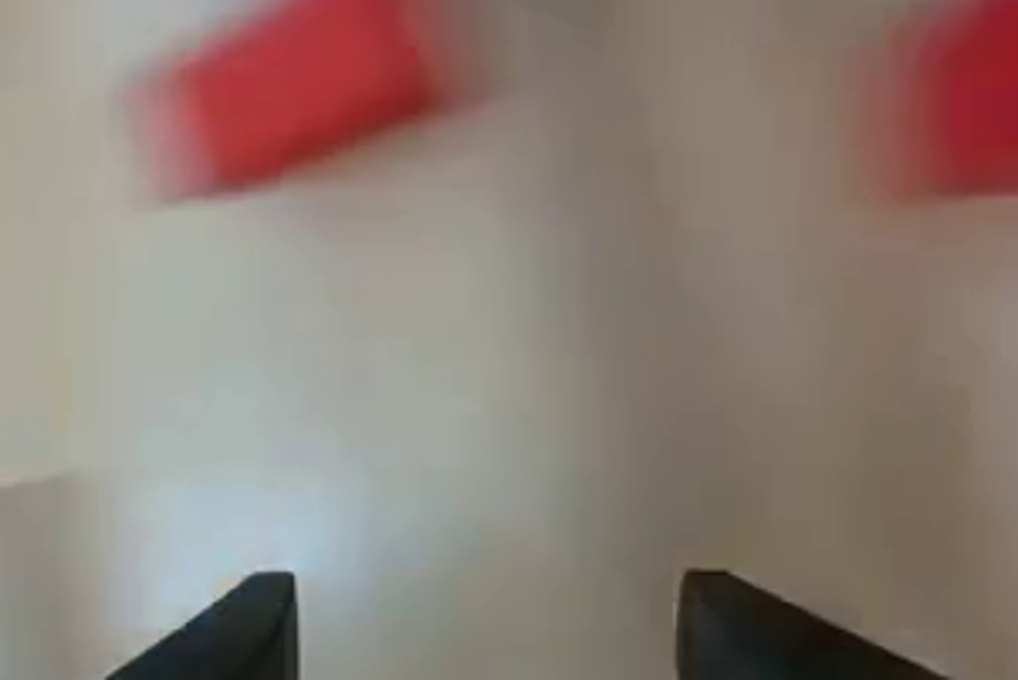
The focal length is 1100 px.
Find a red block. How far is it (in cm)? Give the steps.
Pixel: (319, 76)
Opposite edges: (269, 10), (329, 154)
Size in the image = √((329 − 269)² + (154 − 10)²) = 156 px
Real size ≈ 3.0 cm
Distance from the camera = focal length × real size ÷ size in the image = 1100 × 3.0 ÷ 156 = 21.2 cm
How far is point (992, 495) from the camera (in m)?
0.21
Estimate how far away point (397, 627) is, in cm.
21.4
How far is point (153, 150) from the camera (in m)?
0.23
